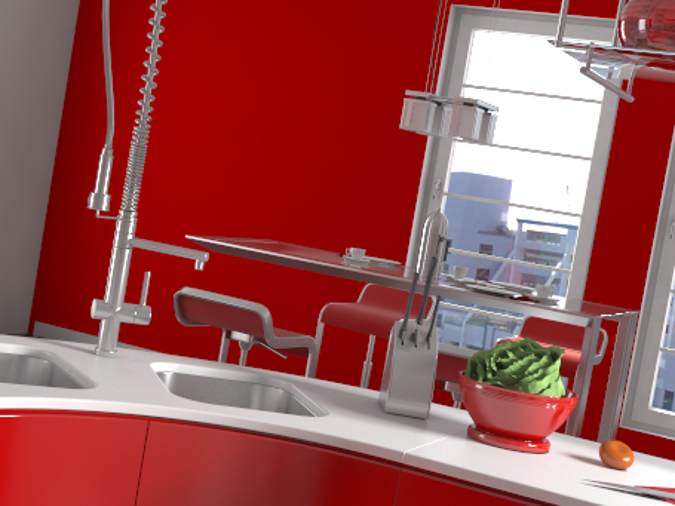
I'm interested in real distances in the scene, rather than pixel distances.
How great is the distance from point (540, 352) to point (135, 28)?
609 cm

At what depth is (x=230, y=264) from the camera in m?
7.96

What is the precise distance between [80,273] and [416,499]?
20.8 ft

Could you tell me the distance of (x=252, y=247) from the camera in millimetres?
5411

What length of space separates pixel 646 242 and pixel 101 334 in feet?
15.6

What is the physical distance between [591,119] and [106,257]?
3.11 m

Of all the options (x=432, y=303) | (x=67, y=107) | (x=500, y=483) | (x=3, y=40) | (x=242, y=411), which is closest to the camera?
(x=500, y=483)

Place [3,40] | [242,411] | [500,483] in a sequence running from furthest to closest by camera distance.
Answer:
1. [3,40]
2. [242,411]
3. [500,483]

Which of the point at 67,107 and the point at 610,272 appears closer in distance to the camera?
the point at 610,272

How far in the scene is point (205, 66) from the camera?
317 inches

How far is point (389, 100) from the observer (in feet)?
24.9

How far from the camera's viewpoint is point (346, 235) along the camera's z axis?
7.67 m

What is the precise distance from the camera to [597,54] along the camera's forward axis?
2398 mm

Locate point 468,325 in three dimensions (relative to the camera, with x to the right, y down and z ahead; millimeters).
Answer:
(725, 407, 7516)

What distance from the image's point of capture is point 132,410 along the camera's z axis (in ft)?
7.59

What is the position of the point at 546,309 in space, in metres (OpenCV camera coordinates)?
(0.75, 0.20, 4.86)

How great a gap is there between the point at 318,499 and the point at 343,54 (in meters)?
5.56

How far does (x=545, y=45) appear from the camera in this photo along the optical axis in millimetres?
7370

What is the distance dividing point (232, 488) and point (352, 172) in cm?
537

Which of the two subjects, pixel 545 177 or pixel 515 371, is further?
pixel 545 177

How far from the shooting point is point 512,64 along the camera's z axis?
7439mm

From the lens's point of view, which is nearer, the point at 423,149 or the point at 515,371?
the point at 515,371

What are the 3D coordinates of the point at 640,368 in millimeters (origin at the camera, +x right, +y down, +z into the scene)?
(1579, 607, 7138)
